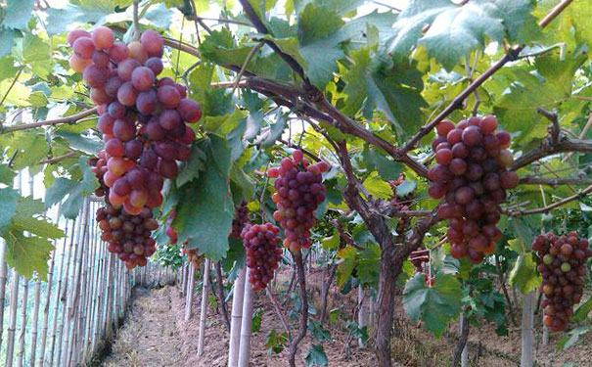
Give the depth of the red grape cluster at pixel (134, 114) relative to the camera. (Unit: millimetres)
869 millimetres
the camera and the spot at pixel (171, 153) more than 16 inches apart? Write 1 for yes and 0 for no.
1
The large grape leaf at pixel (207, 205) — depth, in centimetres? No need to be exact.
90 centimetres
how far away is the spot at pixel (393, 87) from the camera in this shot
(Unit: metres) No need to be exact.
1.03 metres
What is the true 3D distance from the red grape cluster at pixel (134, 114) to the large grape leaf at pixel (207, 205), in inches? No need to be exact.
6 inches
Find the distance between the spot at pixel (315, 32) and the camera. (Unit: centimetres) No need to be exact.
96 centimetres
